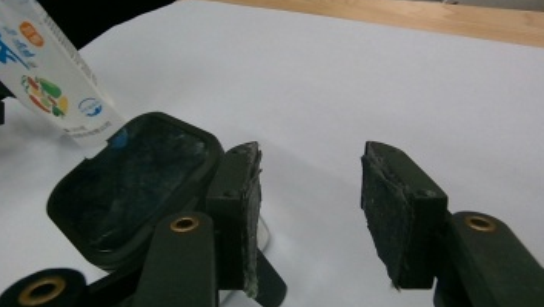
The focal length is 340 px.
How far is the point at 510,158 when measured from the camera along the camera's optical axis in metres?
0.201

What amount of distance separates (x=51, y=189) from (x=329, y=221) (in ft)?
0.847

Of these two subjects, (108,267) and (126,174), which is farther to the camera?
(126,174)

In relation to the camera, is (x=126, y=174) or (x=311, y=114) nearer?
(x=126, y=174)

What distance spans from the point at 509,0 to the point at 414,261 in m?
1.690

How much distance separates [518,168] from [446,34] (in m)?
0.157

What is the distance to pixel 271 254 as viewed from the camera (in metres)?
0.207

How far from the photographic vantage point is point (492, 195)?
0.620 feet

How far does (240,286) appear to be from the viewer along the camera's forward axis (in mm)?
78

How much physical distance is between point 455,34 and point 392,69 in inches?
3.79

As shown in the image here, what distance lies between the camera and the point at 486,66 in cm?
25.8

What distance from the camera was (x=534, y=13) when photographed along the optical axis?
12.29 inches

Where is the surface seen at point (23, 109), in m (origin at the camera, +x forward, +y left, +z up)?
(0.435, 0.316, 0.056)

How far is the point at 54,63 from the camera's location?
0.261m

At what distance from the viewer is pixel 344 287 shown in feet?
0.592

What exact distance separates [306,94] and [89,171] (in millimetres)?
185

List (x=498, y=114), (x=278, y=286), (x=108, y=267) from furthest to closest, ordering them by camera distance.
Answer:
(x=498, y=114) > (x=278, y=286) > (x=108, y=267)

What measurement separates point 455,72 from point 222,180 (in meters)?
0.252

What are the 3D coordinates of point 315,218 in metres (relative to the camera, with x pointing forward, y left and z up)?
(0.213, -0.028, -0.042)

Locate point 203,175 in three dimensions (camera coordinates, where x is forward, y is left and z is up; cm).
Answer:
(15.0, 3.0, -1.0)

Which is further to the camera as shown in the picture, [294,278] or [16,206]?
[16,206]

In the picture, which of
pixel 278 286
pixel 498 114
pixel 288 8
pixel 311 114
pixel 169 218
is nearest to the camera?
pixel 169 218

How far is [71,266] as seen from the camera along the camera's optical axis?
0.244 m
